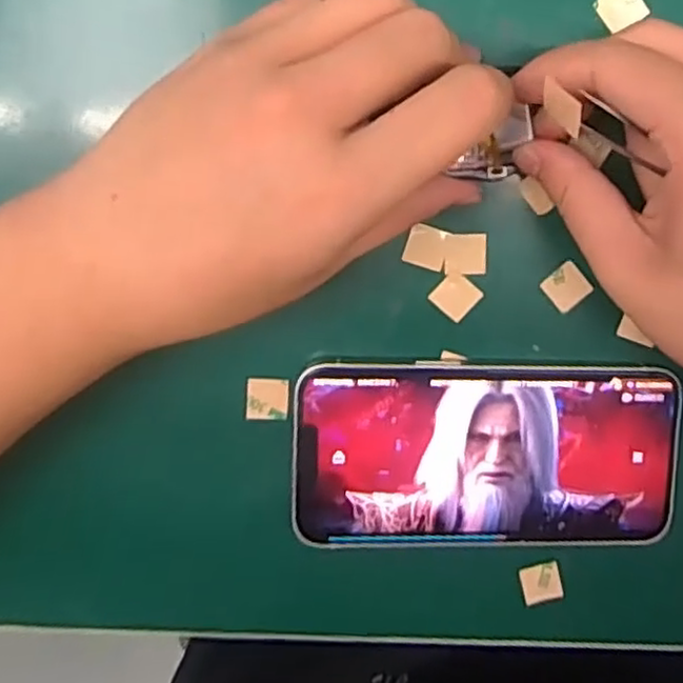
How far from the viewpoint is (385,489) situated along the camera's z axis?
0.282 metres

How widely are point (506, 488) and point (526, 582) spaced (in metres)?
0.047

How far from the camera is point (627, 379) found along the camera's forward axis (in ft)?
0.877

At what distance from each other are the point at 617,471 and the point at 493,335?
0.072 metres

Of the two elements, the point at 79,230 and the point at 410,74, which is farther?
the point at 79,230

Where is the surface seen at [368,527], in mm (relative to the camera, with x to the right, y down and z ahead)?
(12, 69, 286)

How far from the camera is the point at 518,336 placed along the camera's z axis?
27.2 cm

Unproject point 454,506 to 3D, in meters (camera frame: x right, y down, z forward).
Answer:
(0.044, 0.062, 0.283)

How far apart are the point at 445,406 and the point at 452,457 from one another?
0.020 m

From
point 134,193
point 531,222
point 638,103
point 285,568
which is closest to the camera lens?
point 638,103

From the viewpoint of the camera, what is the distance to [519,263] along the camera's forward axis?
0.865 ft

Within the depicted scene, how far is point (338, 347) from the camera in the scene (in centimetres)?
27.5

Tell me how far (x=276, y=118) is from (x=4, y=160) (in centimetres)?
13.5

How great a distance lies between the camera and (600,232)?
21.7 cm

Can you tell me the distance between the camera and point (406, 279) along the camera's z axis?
26.9 cm

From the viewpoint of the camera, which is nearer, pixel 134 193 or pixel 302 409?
pixel 134 193

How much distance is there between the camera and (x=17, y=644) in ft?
4.434

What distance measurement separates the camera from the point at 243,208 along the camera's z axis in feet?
0.632

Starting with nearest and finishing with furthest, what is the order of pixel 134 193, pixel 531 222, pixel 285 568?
pixel 134 193, pixel 531 222, pixel 285 568

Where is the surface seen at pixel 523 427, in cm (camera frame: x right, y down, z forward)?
(6.9, 3.2, 27.3)

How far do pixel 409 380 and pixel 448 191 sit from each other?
0.072 meters

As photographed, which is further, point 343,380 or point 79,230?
point 343,380

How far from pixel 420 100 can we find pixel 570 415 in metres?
0.144
